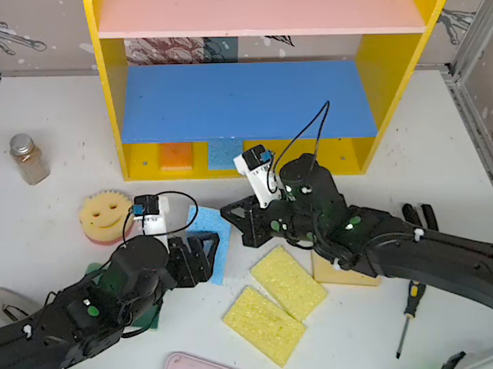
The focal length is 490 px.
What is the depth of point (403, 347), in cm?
81.8
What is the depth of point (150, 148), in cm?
106.1
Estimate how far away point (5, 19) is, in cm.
116.4
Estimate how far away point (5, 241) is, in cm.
94.7
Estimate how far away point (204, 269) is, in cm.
72.3
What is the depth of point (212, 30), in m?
0.727
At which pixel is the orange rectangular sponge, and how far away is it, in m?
(175, 157), 1.045 m
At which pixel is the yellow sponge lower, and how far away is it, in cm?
(270, 328), 82.7 cm
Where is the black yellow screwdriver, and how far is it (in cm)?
(415, 295), 85.4 cm
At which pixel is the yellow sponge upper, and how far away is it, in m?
(281, 274), 0.888 m
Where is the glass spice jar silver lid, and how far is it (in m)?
(33, 164), 0.983 m
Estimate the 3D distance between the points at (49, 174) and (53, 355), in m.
0.549
